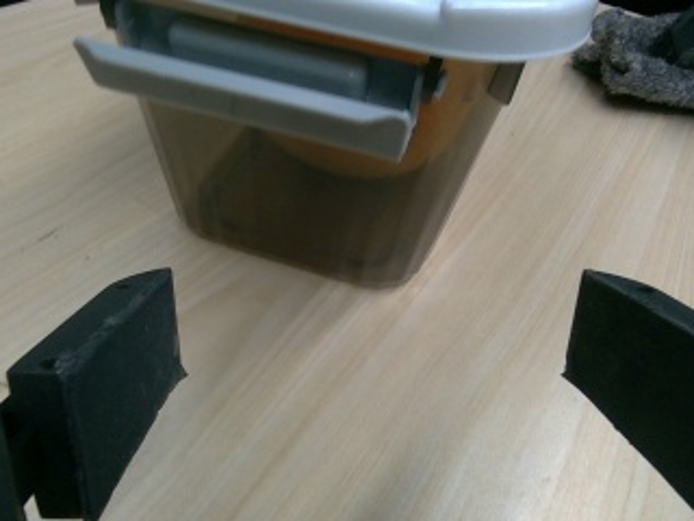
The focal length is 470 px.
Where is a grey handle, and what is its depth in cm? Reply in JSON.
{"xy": [365, 126], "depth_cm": 11.3}
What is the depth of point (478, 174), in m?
0.287
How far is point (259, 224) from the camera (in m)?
0.207
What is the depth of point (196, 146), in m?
0.178
